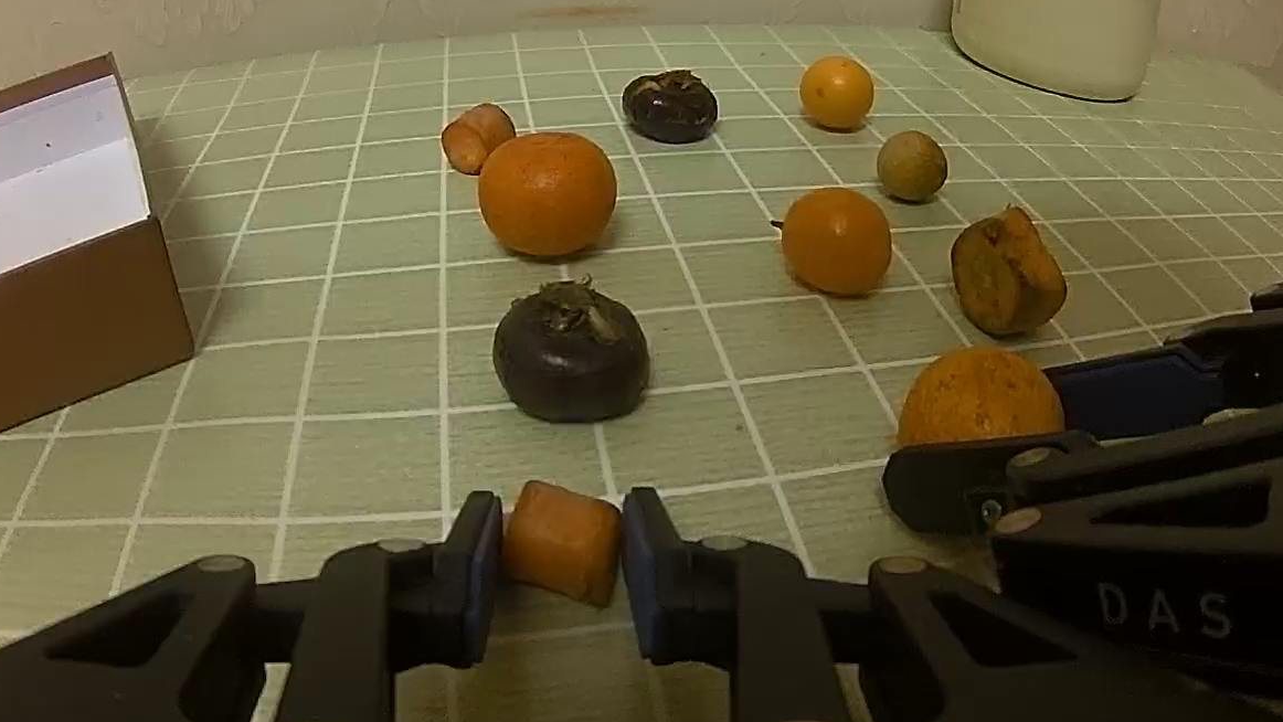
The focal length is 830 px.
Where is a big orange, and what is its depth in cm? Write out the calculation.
Pixel: (544, 197)
Opposite edges: (478, 195), (615, 195)
Apparent size = 615 − 478 = 137 px
Physical size ≈ 4.2 cm
Distance from the camera = focal length × physical size / apparent size = 830 × 4.2 / 137 = 25.4 cm
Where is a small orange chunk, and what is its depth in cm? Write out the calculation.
Pixel: (563, 540)
Opposite edges: (549, 589), (579, 495)
Apparent size = √((579 − 549)² + (589 − 495)²) = 99 px
Physical size ≈ 1.9 cm
Distance from the camera = focal length × physical size / apparent size = 830 × 1.9 / 99 = 15.9 cm
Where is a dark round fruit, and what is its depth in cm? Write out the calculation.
Pixel: (570, 350)
Opposite edges: (492, 354), (647, 348)
Apparent size = √((647 − 492)² + (354 − 348)²) = 155 px
Physical size ≈ 3.8 cm
Distance from the camera = focal length × physical size / apparent size = 830 × 3.8 / 155 = 20.3 cm
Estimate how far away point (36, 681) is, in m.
0.060
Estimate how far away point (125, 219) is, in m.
0.296
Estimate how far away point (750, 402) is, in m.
0.208
